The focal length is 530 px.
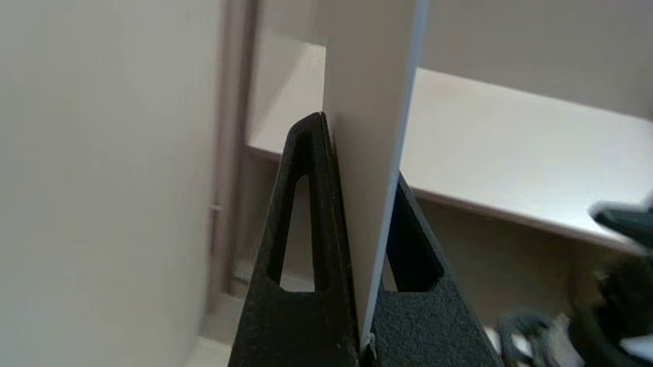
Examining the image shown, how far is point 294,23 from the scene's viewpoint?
0.93 m

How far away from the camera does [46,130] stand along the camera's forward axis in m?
0.36

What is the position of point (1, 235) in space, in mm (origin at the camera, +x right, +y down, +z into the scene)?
(-221, 35, 342)

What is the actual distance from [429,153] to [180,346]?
0.53m

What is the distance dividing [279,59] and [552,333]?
575mm

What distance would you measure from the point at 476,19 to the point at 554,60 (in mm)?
186

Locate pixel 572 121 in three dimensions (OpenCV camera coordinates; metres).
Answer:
(0.492, -0.127, 1.097)

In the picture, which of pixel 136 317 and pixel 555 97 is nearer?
pixel 136 317

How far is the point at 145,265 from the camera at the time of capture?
0.63 m

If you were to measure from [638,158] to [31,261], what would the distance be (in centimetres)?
106.4

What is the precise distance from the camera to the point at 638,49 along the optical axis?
107.0 centimetres

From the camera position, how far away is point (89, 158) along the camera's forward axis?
432mm

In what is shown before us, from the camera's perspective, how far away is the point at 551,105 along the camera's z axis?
1126mm

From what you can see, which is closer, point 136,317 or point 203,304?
point 136,317

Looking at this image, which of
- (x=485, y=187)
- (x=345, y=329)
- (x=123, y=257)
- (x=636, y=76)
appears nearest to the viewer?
(x=345, y=329)

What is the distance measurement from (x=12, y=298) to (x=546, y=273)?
1055mm

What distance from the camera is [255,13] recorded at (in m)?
0.69

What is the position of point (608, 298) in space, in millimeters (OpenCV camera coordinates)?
(271, 111, 539)

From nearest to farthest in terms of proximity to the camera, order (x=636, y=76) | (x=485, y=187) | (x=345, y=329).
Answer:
(x=345, y=329)
(x=485, y=187)
(x=636, y=76)

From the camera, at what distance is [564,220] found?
2.882 ft

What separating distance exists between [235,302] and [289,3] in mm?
572

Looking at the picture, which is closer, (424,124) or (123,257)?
(123,257)

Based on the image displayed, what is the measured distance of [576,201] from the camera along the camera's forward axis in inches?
36.13
